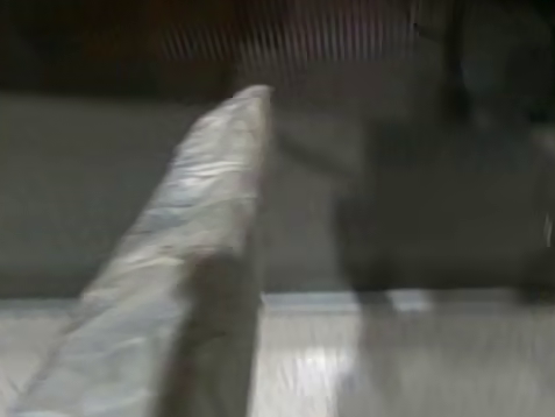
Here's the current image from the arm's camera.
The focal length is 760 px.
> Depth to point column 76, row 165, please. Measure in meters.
0.249 m.
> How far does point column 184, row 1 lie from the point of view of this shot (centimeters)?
17.2 cm.
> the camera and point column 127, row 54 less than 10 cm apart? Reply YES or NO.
NO.
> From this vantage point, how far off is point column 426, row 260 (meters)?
0.319 m.
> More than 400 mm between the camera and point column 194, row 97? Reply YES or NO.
NO.
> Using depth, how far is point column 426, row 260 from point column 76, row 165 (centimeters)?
14.8 cm.
